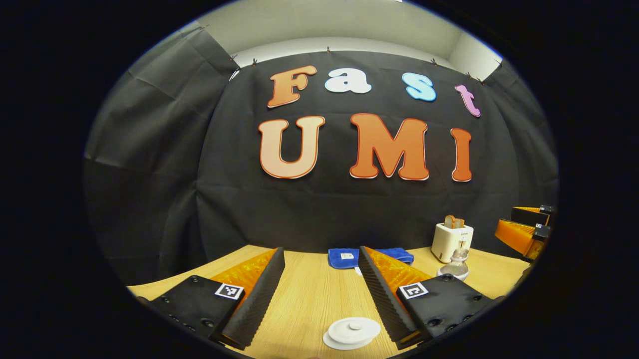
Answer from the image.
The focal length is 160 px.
Q: Find the distance between the surface at (212,97) and the camera. Reply in plain English.
A: Its depth is about 64.6 cm.
Q: What's the depth of the surface at (280,239) in this frame? Reply in plain English.
A: Estimated at 70.8 cm.
Q: Which of the wooden table at (309,289) or the surface at (365,231) is the shorter distance from the camera? Reply in plain English.
A: The wooden table at (309,289), it seems.
Q: Looking at this photo, is the surface at (439,242) farther from the camera than the surface at (422,118)?
A: no
